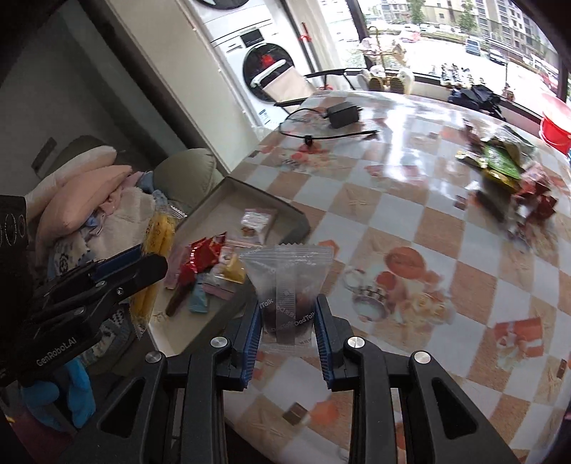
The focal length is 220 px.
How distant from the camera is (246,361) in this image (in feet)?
0.24

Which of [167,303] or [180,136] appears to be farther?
[180,136]

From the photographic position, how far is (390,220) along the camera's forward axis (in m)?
0.28

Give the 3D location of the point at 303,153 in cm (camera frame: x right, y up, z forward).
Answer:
(3.2, 18.2, 41.5)

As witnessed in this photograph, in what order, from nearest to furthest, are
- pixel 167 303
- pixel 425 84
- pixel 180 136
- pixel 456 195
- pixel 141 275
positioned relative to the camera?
pixel 141 275 → pixel 456 195 → pixel 167 303 → pixel 180 136 → pixel 425 84

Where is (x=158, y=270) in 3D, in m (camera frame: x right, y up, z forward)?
(-0.090, -0.018, 0.135)

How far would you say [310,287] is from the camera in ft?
0.36

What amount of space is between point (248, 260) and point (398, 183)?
28.3cm

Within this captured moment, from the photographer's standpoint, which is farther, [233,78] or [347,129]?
[233,78]

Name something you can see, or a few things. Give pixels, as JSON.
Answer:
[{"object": "clear sachet", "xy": [286, 281]}]

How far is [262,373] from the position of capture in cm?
23.0

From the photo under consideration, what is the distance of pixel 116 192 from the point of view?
630 millimetres

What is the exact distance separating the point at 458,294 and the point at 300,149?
384mm

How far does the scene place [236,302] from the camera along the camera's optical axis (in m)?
0.27

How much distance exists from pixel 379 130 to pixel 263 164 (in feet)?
0.84

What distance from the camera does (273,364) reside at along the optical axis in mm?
234

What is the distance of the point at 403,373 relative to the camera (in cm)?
6.2

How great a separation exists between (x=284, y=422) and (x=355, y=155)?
41.8cm
